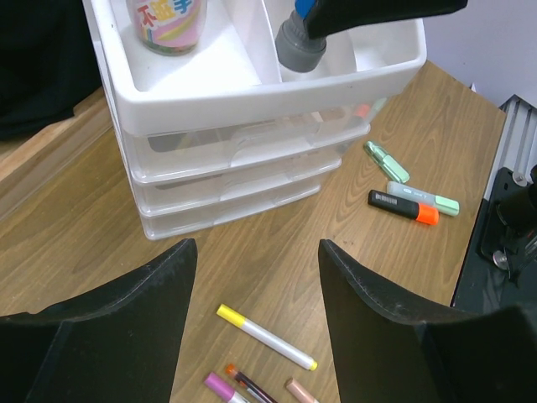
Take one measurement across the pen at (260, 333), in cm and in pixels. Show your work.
Actual size ~ 12.1 cm
Edges: (219, 309), (316, 367)
Size in pixels = sqrt((316 - 219)**2 + (367 - 309)**2) = 113 px
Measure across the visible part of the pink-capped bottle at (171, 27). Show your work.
Actual size ~ 4.4 cm
Edges: (133, 27), (203, 27)
Size in pixels = 203 - 133 = 70 px
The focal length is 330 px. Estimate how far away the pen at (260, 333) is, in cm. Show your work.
Distance = focal length * actual size / size in pixels = 330 * 12.1 / 113 = 35.3 cm
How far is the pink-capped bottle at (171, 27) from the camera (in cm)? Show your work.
Distance = focal length * actual size / size in pixels = 330 * 4.4 / 70 = 20.7 cm
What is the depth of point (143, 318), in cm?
8.9
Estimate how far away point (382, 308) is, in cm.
7.4
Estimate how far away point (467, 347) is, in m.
0.043
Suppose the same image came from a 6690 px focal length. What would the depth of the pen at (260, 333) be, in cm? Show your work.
Distance = focal length * actual size / size in pixels = 6690 * 12.1 / 113 = 716.4 cm
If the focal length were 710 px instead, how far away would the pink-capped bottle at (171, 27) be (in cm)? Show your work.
Distance = focal length * actual size / size in pixels = 710 * 4.4 / 70 = 44.6 cm
